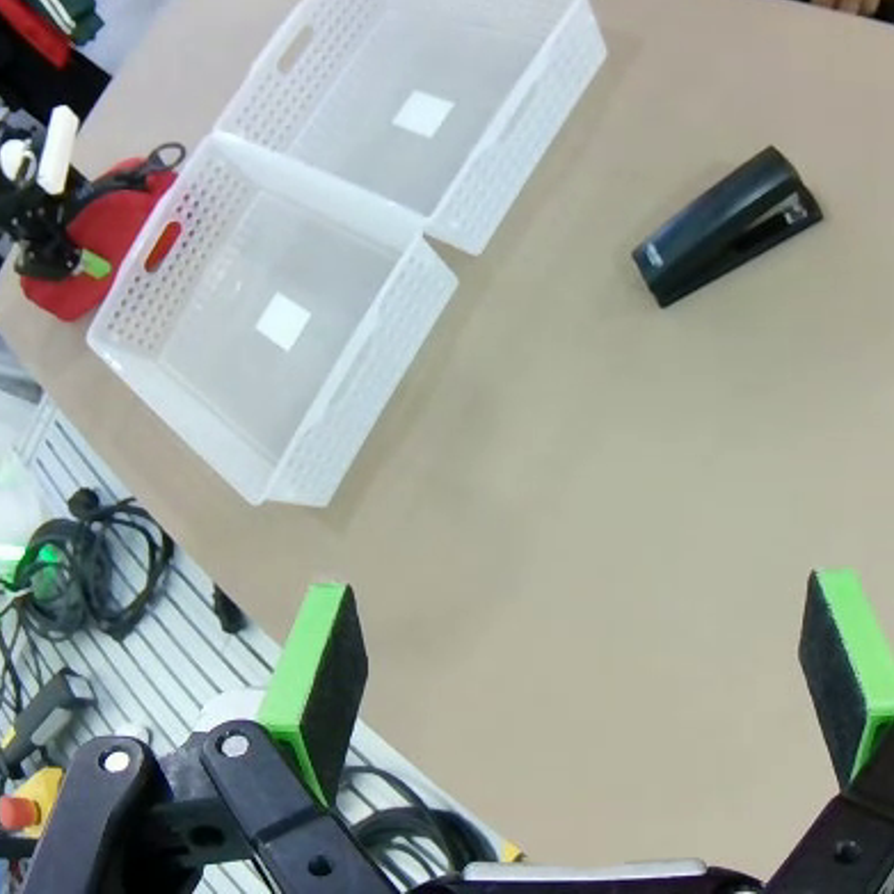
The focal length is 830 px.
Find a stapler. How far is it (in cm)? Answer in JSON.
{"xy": [730, 222], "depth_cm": 47.9}
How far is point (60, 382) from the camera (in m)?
0.762
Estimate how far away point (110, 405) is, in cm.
71.5
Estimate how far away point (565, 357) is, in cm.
54.2
